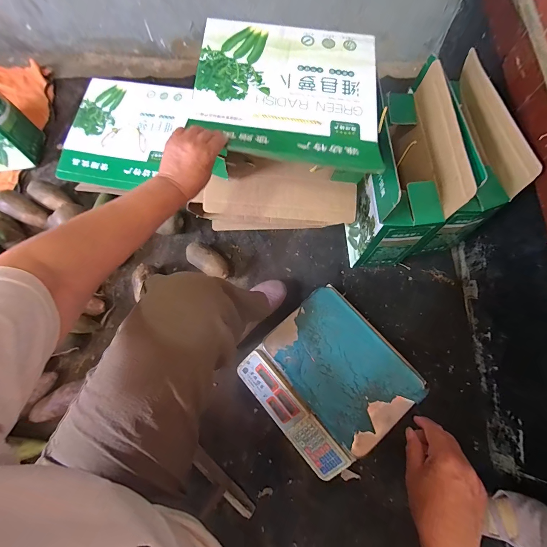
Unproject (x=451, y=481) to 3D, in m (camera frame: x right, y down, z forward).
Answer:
(0.181, 0.211, 0.294)

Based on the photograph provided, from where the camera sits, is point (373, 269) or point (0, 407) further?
point (373, 269)

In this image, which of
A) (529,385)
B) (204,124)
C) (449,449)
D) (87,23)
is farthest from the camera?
(87,23)

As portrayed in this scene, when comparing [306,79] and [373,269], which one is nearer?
[306,79]

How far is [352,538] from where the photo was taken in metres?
0.622

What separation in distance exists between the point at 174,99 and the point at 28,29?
70.6 cm

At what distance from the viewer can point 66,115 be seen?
40.68 inches

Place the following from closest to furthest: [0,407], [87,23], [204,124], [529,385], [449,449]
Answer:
[0,407] → [449,449] → [204,124] → [529,385] → [87,23]

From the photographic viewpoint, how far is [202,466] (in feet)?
2.055

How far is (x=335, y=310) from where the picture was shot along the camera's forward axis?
2.296 ft

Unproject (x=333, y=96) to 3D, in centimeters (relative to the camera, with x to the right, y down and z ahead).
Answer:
(11.3, -33.4, 54.9)

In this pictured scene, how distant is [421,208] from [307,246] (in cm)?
33.8

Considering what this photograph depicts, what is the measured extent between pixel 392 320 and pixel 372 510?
1.422 ft

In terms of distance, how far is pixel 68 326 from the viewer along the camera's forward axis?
11.56 inches

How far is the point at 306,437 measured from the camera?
662mm

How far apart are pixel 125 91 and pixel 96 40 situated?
0.433 meters

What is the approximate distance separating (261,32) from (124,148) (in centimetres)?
49.6

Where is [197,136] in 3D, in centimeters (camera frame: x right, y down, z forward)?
(-11.2, -20.2, 42.9)

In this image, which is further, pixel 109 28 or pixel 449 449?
pixel 109 28

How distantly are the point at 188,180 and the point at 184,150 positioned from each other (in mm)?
45

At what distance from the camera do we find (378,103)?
0.562 m

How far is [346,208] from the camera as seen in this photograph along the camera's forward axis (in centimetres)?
65.9

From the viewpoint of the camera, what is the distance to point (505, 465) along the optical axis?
2.049ft
